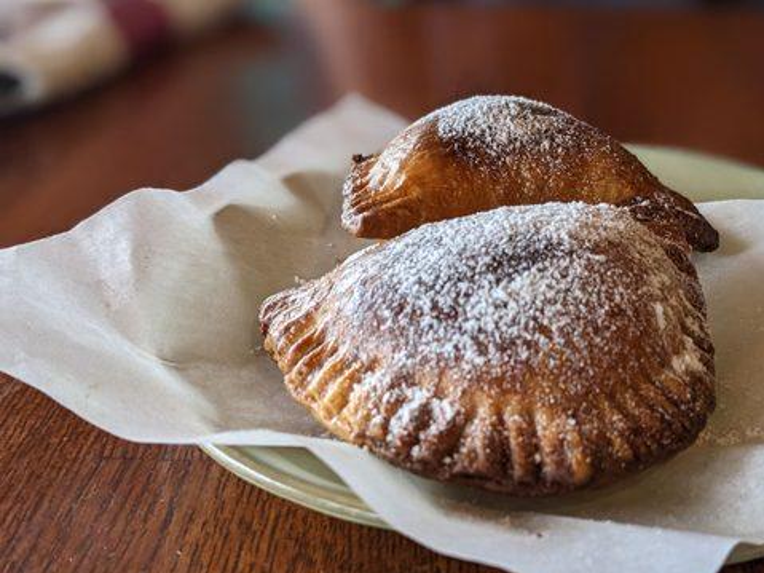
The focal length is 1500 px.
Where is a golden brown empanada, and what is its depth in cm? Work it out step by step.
Location: (506, 347)
Edge pixels: (267, 347), (710, 347)
Size in the image = 710 - 267 = 443 px
Real size ≈ 11.7 cm
Depth = focal length · real size / size in the image = 1500 · 11.7 / 443 = 39.6 cm
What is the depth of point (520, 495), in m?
0.38
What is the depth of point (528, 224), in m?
0.42
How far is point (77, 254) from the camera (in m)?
0.45
